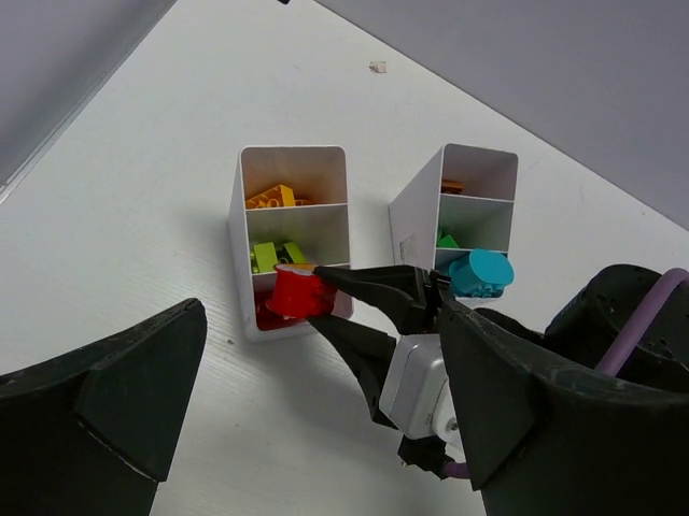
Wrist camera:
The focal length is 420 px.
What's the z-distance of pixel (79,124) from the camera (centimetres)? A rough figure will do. 44 centimetres.
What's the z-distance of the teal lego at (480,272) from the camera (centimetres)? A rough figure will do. 42 centimetres.
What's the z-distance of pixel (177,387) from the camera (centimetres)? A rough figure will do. 12 centimetres.
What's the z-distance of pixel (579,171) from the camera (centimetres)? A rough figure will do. 68 centimetres.
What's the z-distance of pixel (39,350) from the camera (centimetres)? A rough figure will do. 37 centimetres.
